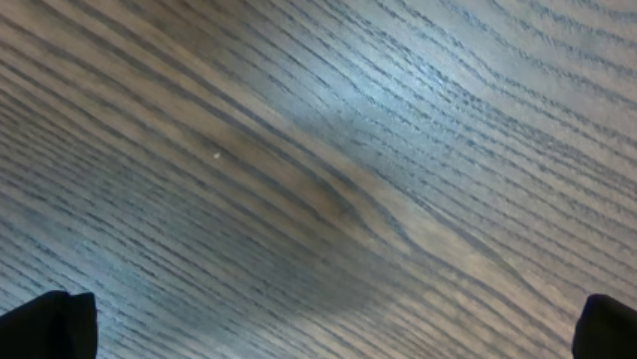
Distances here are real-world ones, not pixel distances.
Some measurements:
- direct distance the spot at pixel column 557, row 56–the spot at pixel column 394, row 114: 6.0cm
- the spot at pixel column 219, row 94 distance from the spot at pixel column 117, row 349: 9.2cm
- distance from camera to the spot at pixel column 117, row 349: 16.6cm
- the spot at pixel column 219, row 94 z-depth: 15.0cm
